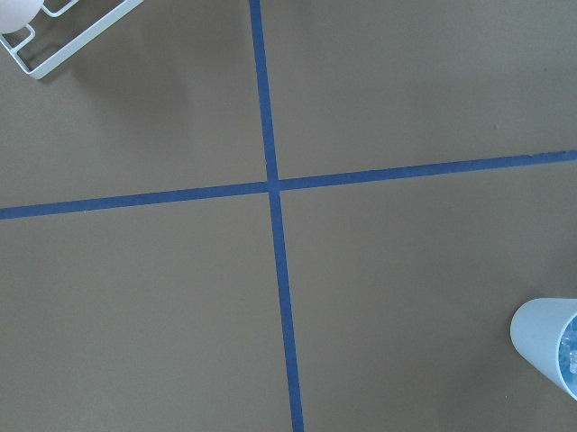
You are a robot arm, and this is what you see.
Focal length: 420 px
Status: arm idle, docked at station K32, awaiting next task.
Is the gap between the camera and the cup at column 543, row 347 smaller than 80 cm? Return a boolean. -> true
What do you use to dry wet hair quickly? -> A hair dryer
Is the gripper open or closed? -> Can't tell, its fingers aren't clearly visible
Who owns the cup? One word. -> Unknown
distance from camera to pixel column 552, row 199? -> 37.6 cm
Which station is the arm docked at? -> K32
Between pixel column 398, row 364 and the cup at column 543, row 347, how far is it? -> 11.6 cm
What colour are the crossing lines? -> Blue
